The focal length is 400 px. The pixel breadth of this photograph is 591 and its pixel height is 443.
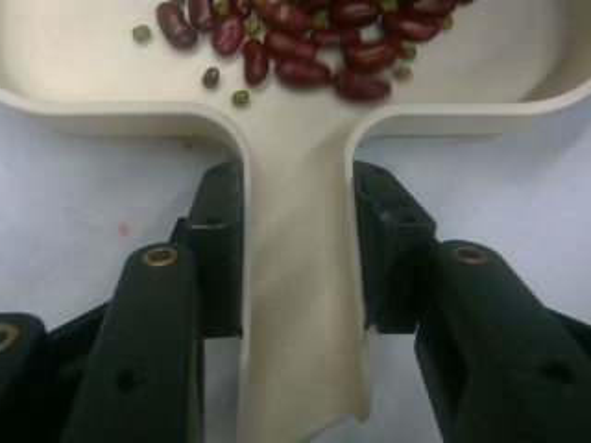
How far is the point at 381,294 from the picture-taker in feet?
0.248

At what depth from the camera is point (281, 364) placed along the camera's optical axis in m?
0.092

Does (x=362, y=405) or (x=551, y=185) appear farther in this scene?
(x=551, y=185)

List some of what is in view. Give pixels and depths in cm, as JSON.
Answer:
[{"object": "beans", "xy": [316, 43], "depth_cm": 11.0}]

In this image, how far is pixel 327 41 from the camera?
0.363 feet

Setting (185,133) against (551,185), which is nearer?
(185,133)

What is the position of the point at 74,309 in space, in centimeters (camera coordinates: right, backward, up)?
(-5.6, -9.9, -2.2)

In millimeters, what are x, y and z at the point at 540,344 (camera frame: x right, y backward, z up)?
(30, -50, -15)

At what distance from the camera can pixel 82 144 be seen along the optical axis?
0.108 m

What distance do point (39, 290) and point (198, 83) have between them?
0.068 metres

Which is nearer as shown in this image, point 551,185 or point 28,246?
point 28,246

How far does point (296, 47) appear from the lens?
0.350 feet

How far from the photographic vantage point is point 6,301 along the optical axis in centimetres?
9.8

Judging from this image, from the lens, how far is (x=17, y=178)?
104 mm

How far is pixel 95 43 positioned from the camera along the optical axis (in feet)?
0.348

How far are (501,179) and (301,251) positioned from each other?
65 millimetres

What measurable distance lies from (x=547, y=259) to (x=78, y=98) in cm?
13.7

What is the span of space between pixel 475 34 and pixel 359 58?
0.039 meters
